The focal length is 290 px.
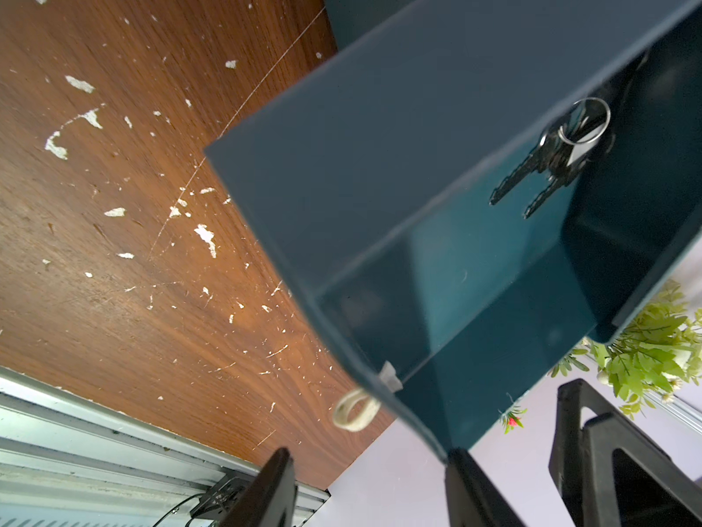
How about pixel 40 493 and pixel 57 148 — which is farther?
pixel 40 493

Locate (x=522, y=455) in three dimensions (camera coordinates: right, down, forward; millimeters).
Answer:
(377, 393, 600)

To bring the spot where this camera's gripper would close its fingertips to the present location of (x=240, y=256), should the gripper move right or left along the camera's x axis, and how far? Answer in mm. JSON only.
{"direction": "left", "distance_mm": 98}

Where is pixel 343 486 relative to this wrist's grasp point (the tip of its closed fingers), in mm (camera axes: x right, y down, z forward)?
(-22, 421, 557)

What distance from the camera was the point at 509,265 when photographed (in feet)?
0.65

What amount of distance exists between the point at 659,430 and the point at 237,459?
835 millimetres

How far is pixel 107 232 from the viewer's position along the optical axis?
195 mm

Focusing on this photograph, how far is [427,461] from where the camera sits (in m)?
0.64

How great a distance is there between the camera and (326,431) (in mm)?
526

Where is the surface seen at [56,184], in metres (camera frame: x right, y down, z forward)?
(-0.158, -0.039, 0.173)

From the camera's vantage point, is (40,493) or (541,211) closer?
(541,211)

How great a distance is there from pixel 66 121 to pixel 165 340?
0.15 m

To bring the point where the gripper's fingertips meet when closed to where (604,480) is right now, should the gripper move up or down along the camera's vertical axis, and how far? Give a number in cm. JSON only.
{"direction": "down", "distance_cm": 4.3}

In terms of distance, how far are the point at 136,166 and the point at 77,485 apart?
0.28 m

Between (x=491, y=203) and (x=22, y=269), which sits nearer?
(x=491, y=203)

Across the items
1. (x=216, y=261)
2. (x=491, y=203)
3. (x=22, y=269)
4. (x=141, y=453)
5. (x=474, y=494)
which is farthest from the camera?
(x=141, y=453)

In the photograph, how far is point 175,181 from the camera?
20.4 cm

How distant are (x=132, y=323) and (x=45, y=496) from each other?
17.5 cm

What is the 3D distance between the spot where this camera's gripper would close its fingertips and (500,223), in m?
0.14

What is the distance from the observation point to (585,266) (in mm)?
200

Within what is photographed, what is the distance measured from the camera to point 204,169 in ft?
0.69

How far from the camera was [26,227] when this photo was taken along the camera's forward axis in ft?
0.57

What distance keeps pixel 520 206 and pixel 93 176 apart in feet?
0.80

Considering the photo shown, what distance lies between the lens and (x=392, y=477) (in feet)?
2.08

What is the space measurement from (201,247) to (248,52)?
0.13m

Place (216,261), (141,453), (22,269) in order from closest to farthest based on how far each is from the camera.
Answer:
(22,269) < (216,261) < (141,453)

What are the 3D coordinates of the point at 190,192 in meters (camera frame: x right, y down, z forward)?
(-0.108, -0.044, 0.212)
